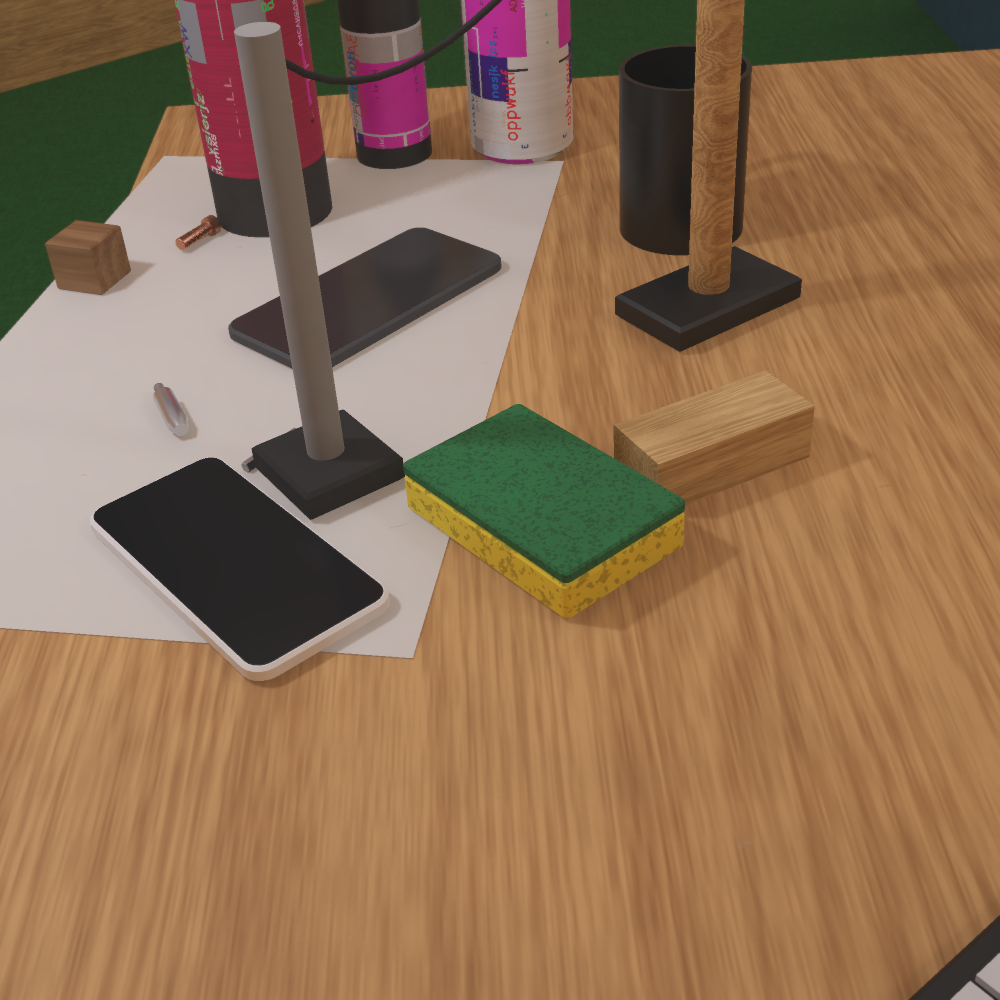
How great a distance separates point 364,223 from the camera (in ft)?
2.858

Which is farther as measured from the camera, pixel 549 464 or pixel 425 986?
pixel 549 464

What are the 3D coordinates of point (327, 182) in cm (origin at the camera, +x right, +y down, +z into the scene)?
(-11.2, -20.7, 87.8)

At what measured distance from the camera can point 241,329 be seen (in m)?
0.752

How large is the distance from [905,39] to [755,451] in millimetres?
2923

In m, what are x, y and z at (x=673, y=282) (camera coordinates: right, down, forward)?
(0.097, -0.122, 0.754)

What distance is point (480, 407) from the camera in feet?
2.264

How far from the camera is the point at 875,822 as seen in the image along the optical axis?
18.40 inches

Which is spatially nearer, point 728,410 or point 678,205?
point 728,410

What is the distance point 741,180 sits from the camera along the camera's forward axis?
2.638 feet

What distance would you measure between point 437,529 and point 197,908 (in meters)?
0.213

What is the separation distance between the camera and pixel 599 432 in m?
0.667

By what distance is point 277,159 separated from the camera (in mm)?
544

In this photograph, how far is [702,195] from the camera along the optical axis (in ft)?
2.320

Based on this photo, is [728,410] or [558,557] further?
[728,410]

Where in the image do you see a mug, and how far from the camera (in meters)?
(666,148), 0.774 meters

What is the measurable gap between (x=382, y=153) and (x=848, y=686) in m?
0.560

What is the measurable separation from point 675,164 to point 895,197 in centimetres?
17.1
